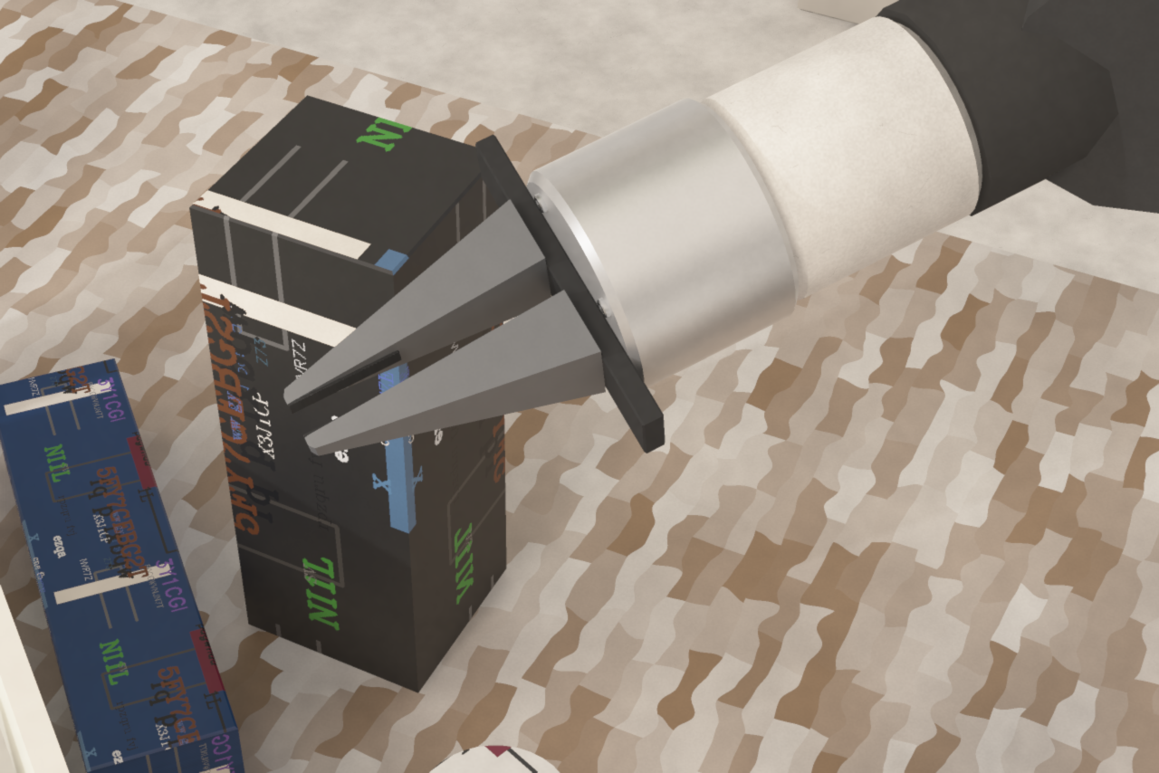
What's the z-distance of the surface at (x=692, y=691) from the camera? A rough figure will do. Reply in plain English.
The estimated depth of the surface at (x=692, y=691) from the camera is 70 centimeters.
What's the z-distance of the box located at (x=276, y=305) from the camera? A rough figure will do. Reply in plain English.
The estimated depth of the box located at (x=276, y=305) from the camera is 60 centimeters.
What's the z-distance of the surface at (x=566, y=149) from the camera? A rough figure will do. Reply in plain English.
The estimated depth of the surface at (x=566, y=149) from the camera is 93 centimeters.
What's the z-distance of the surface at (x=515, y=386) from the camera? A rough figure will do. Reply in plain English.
The estimated depth of the surface at (x=515, y=386) from the camera is 51 centimeters.
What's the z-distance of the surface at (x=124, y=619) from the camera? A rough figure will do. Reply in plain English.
The estimated depth of the surface at (x=124, y=619) from the camera is 67 centimeters.
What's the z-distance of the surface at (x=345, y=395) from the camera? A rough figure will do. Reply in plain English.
The estimated depth of the surface at (x=345, y=395) from the camera is 62 centimeters.
